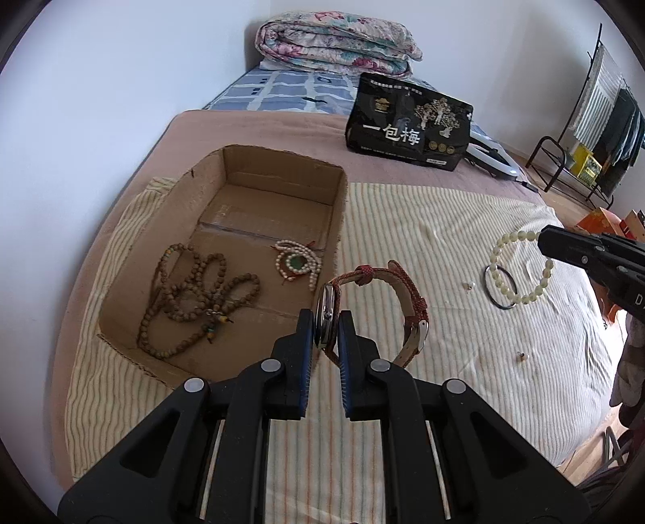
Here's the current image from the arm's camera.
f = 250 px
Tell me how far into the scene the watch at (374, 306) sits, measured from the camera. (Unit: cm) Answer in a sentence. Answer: In camera coordinates, the watch at (374, 306) has a depth of 24.4 centimeters.
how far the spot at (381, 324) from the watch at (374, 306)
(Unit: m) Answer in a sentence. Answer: A straight line from the spot at (381, 324) to the watch at (374, 306) would be 0.021 meters long.
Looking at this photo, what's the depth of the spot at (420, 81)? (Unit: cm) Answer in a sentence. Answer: The z-distance from the camera to the spot at (420, 81) is 117.2 centimeters.
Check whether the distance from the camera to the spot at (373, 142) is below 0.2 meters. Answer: No
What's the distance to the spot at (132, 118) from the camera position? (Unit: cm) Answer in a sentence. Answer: From where the picture was taken, the spot at (132, 118) is about 28.3 centimeters away.
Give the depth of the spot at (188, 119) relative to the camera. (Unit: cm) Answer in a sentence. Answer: The distance between the lens and the spot at (188, 119) is 42.5 centimeters.
